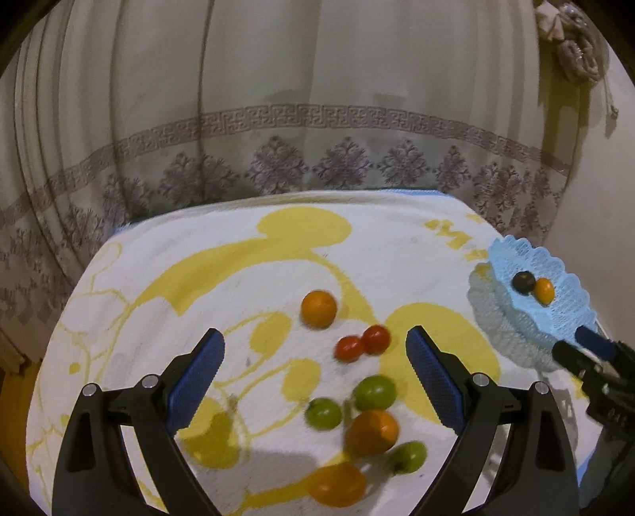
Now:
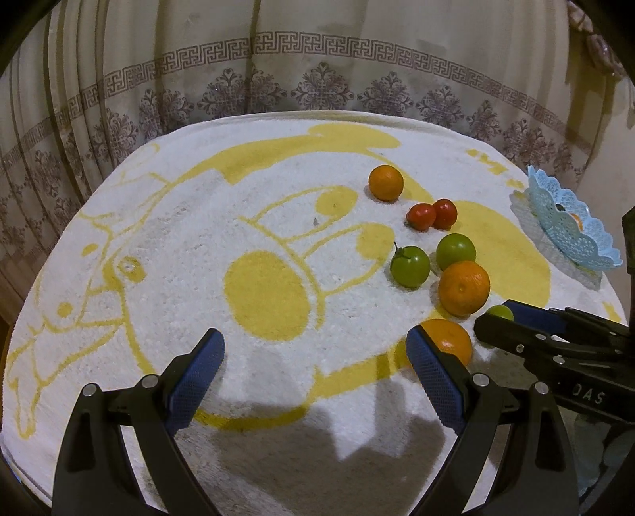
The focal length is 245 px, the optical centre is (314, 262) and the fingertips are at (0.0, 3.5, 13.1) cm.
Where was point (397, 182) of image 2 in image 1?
[327, 309]
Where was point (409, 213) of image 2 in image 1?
[337, 346]
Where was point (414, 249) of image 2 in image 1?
[326, 402]
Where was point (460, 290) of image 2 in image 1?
[364, 441]
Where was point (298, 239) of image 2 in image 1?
[232, 382]
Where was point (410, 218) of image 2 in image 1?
[338, 352]
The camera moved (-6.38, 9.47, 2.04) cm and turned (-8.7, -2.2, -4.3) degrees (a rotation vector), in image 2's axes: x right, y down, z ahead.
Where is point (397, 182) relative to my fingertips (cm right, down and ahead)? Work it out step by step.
In image 1: (327, 309)
Lens distortion: too large to triangulate
Depth by eye ≈ 23.1 cm
Right of the camera ≈ 8.5 cm
Down from the camera ≈ -8.1 cm
Offset = (right, down, depth) - fingertips = (8.5, -8.1, 23.1) - (0.0, 3.5, 13.1) = (8.5, -11.6, 10.0) cm
Is that point where the fingertips would close? no
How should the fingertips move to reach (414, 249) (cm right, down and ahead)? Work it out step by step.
In image 1: (326, 402)
Lens distortion: too large to triangulate
Depth by eye ≈ 16.5 cm
Right of the camera ≈ 7.2 cm
Down from the camera ≈ -0.9 cm
Offset = (right, down, depth) - fingertips = (7.2, -0.9, 16.5) - (0.0, 3.5, 13.1) = (7.2, -4.4, 3.4) cm
Is that point where the fingertips would close? no
